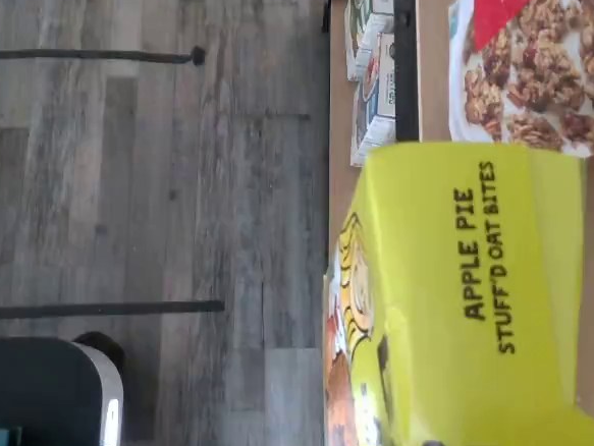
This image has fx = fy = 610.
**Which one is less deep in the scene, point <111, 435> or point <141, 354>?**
point <111, 435>

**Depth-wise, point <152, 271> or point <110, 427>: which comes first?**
point <110, 427>

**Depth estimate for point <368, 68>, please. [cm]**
91.8

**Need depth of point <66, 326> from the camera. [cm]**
102.8

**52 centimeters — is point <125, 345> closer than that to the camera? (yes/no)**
no

